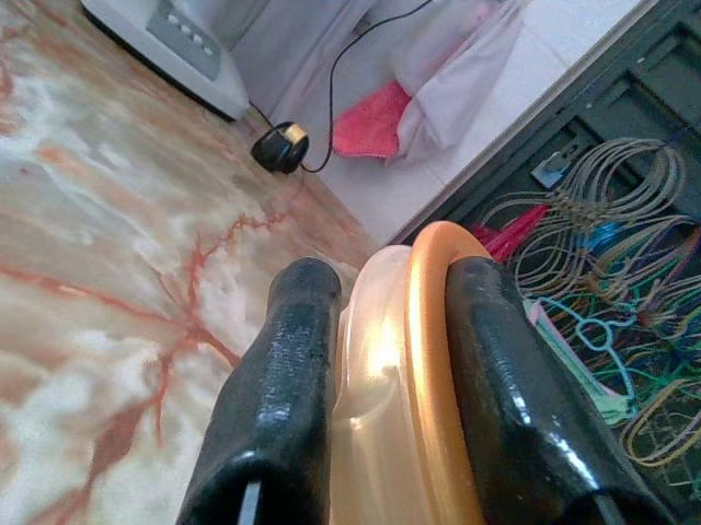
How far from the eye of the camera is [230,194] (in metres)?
0.472

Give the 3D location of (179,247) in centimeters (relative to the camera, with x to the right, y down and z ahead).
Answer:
(-13.2, -1.1, 33.3)

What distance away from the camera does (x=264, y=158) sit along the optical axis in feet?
2.025

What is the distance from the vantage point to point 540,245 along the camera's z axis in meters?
0.869

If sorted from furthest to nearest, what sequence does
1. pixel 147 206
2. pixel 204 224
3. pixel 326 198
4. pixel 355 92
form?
1. pixel 355 92
2. pixel 326 198
3. pixel 204 224
4. pixel 147 206

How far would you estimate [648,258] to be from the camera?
0.817 metres

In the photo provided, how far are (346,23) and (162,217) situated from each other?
62.8 centimetres

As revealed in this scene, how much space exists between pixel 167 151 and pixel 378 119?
18.60 inches

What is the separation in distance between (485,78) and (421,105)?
0.136 m

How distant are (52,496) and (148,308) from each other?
0.120 meters

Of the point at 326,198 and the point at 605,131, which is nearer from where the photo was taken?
the point at 326,198

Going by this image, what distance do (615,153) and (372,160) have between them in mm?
465

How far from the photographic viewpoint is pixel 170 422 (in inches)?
8.58

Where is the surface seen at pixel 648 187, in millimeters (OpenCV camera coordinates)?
(553, -140, 823)

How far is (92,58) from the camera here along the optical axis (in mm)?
460

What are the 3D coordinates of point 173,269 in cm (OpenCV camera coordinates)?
(-12.6, 0.5, 30.9)

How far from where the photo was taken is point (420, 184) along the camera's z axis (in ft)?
2.833

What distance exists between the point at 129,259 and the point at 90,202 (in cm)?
5.1

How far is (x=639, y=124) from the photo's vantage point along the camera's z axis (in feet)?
2.747

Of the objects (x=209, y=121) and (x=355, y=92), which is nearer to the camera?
(x=209, y=121)

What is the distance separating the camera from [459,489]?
6.4 centimetres

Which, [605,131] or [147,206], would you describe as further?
[605,131]

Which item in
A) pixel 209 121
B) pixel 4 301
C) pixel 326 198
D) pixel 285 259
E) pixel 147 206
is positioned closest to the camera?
pixel 4 301
